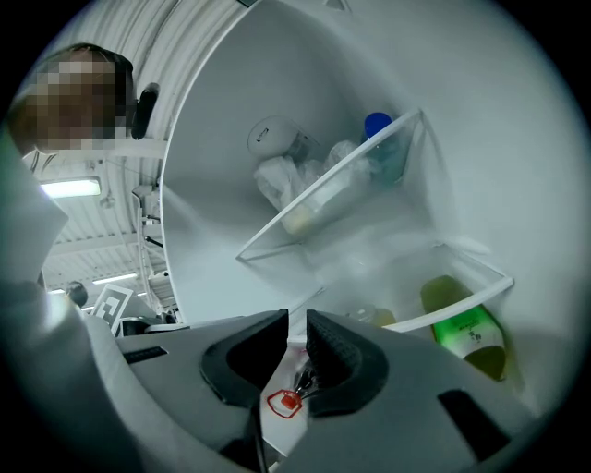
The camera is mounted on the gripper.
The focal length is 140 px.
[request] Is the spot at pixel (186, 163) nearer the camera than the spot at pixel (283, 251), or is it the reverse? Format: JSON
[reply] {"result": "spot at pixel (186, 163)"}
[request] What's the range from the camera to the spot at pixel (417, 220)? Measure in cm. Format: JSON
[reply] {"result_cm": 30.9}
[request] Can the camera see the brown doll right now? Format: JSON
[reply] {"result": false}
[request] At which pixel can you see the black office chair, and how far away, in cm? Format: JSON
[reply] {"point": null, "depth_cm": null}
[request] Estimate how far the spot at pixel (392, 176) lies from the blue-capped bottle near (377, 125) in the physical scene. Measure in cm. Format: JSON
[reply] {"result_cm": 17.9}
